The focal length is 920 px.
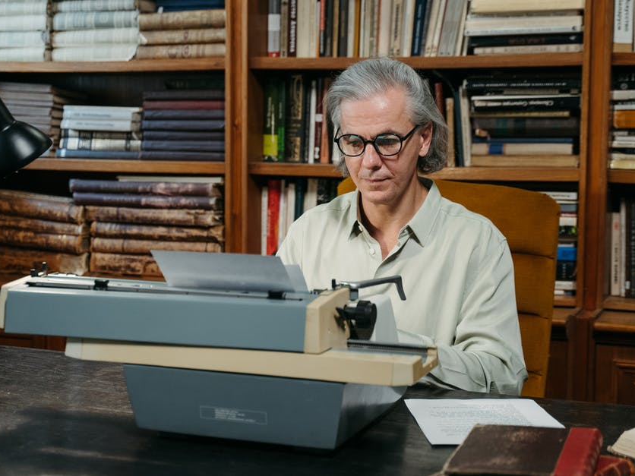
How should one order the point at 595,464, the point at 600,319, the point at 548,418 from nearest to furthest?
the point at 595,464, the point at 548,418, the point at 600,319

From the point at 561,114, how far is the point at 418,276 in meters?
0.95

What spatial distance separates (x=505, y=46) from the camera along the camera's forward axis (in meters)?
2.60

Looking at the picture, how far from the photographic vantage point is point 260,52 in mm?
2805

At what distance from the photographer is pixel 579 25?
2519 mm

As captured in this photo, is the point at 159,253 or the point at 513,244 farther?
the point at 513,244

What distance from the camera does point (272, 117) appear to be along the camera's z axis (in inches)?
112

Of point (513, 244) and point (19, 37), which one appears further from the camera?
point (19, 37)

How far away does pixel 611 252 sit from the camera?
267 cm

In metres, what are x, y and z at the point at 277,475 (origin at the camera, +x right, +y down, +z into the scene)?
(-0.05, 0.28, 1.10)

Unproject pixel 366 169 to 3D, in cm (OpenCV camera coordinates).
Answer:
(10, -14, 183)

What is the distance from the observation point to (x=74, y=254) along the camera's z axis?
2951 mm

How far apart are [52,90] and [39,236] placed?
48cm

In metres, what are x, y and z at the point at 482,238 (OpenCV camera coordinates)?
(0.33, 0.00, 1.86)

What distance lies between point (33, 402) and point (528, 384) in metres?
1.04

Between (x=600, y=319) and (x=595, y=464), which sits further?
(x=600, y=319)

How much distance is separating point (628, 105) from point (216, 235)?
125 centimetres

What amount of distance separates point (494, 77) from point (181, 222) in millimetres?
1040

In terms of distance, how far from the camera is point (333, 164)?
9.01 feet

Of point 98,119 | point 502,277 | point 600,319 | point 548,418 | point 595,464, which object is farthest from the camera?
point 98,119

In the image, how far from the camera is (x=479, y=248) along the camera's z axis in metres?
1.86

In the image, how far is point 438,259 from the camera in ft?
6.10

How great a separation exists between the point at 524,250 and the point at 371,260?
0.35 metres
